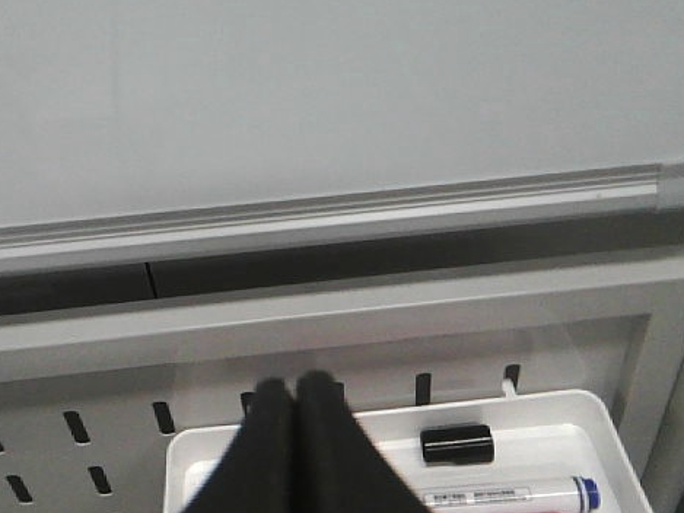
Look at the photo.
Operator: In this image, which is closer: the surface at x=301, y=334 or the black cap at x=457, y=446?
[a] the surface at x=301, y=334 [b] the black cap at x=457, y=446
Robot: a
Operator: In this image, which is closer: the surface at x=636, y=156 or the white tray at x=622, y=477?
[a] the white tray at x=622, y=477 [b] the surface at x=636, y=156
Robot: b
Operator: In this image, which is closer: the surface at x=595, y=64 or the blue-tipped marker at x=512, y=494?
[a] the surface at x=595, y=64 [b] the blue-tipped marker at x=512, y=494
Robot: a
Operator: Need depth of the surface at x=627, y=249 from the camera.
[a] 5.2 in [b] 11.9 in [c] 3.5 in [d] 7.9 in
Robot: b
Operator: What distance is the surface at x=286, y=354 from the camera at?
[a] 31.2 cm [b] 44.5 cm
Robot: a
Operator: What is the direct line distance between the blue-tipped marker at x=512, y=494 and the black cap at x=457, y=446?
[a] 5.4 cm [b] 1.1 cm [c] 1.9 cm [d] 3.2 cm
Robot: d
